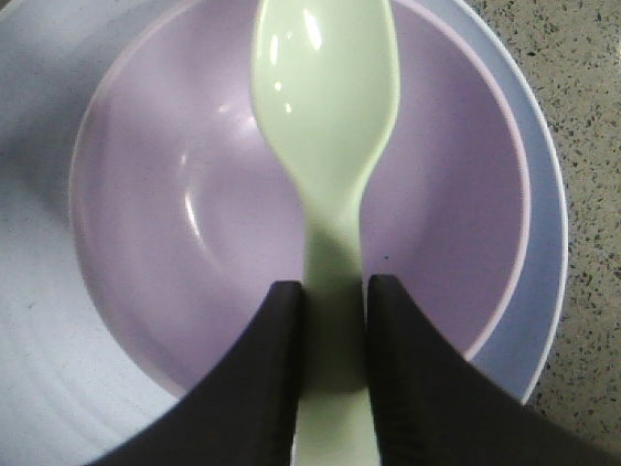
> which way in the cam pic up or down so the jaws face the spoon near (325, 76)
up
> what's the forward distance to the spoon near (325, 76) from the fingertips along the tool axis
Measure in inches. Number only.
0.6
